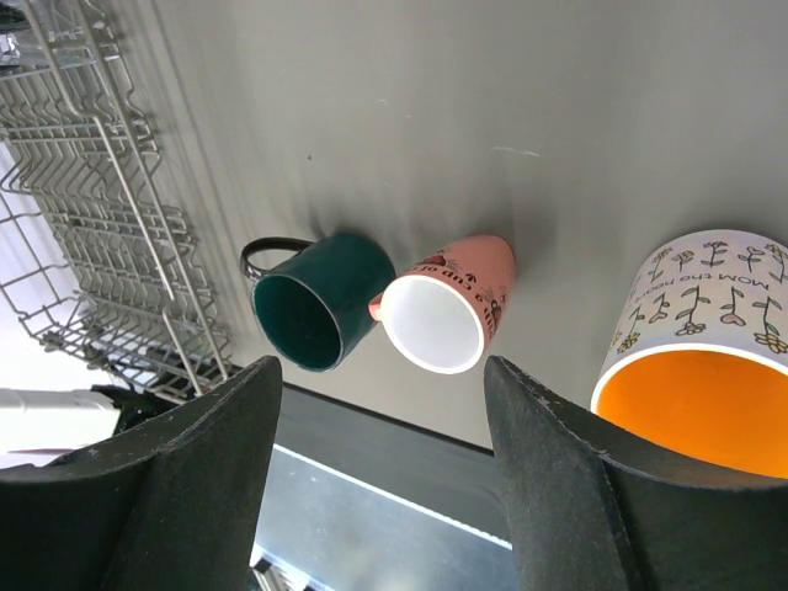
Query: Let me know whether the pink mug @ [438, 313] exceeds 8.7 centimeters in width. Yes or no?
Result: no
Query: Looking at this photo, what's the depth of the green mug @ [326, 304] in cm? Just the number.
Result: 33.7
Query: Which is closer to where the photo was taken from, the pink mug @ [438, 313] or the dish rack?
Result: pink mug
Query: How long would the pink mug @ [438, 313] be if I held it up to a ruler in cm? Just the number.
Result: 9.8
